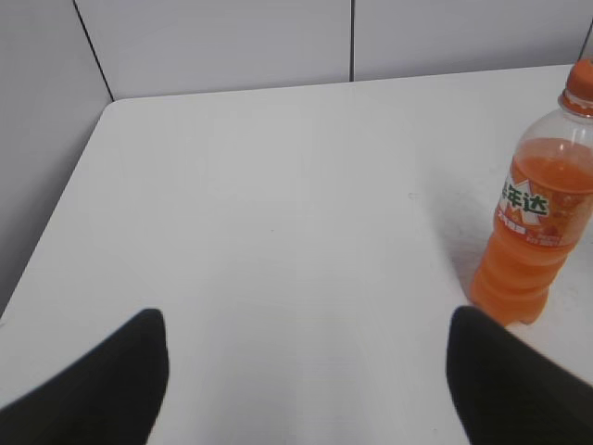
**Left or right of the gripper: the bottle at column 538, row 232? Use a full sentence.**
The lateral correction needed for the bottle at column 538, row 232 is to the right.

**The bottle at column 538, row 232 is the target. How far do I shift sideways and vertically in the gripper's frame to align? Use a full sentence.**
To line the gripper up with the bottle at column 538, row 232 in its own frame, it should move 0.173m to the right and 0.062m down.

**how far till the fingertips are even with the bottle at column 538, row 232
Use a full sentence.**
In the pointing direction, the distance still to close between the jaws and the bottle at column 538, row 232 is 0.210m.

